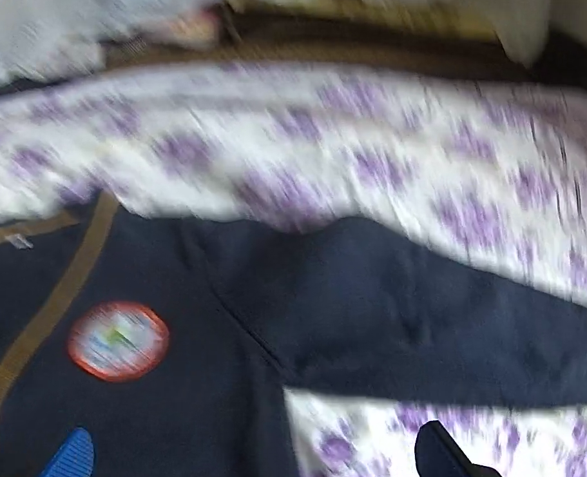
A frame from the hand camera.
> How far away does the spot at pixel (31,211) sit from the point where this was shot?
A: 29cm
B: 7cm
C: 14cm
A
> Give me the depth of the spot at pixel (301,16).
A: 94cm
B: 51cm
B
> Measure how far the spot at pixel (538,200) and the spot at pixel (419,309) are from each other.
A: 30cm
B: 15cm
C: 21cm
C
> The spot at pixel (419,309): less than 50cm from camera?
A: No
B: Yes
B
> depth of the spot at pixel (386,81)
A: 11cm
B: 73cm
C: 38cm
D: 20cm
C
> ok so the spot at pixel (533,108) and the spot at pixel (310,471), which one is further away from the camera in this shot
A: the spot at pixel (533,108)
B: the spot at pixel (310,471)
A
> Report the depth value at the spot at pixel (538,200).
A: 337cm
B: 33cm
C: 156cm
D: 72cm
B
